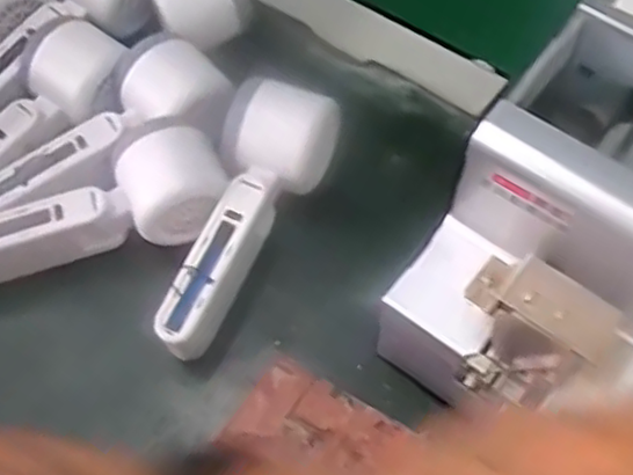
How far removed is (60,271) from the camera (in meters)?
0.45

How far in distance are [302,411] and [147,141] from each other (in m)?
0.17

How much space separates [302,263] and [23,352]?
0.17m

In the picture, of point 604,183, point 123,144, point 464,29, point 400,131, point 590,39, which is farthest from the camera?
point 464,29

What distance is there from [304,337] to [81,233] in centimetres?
13.9

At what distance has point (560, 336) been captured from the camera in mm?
319

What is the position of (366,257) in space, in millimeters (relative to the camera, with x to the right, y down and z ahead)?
(30, 13, 458)

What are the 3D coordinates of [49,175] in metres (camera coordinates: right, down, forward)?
(-0.152, -0.035, 0.434)

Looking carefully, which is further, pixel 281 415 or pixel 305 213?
pixel 305 213

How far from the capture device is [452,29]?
0.75m

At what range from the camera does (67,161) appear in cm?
43.6

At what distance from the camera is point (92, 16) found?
497mm

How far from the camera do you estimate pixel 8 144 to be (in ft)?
1.46

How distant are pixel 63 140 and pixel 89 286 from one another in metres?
0.09

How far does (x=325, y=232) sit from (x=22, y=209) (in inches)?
6.82

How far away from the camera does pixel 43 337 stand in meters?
0.44

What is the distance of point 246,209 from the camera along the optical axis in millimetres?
419

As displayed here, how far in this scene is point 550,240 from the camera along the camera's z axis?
1.146 ft

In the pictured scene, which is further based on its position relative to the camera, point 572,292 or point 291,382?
point 291,382

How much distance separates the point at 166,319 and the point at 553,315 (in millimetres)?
193

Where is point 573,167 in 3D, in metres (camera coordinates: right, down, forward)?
(0.100, -0.027, 0.305)

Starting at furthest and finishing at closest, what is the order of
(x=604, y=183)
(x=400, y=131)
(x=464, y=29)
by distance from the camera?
1. (x=464, y=29)
2. (x=400, y=131)
3. (x=604, y=183)
